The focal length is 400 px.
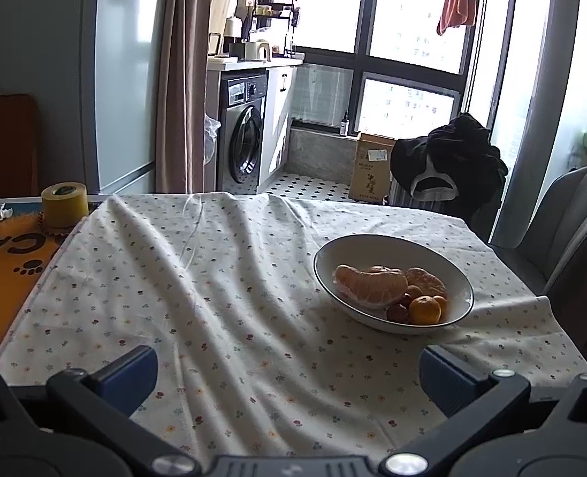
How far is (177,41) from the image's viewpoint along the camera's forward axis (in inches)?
47.89

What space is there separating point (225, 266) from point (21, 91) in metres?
1.020

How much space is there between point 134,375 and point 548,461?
11.1 cm

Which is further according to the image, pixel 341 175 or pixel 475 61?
pixel 341 175

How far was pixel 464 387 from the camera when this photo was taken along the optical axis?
9.8 centimetres

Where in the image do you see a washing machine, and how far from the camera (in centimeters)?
[244,135], 207.3 centimeters

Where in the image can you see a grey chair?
(573, 228)

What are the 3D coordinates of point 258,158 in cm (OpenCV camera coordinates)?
(-21.3, -49.5, 241.4)

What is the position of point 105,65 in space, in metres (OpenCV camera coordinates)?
(-0.528, -0.496, 0.960)

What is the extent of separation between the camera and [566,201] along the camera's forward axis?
1.173 metres

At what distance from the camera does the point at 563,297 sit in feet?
3.381

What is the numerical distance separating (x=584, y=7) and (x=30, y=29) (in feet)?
6.139

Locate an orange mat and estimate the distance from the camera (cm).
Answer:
(6, 260), 46.6 cm

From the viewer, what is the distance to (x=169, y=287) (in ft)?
1.499

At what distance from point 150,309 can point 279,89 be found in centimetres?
242.3

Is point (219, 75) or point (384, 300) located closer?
point (384, 300)

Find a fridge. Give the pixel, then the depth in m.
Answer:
(81, 46), 0.888 m

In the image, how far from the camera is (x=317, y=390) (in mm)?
354

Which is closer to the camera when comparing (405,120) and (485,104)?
(485,104)

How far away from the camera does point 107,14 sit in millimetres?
891

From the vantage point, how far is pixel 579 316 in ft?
3.733

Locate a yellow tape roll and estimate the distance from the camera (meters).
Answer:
(66, 204), 0.560 meters
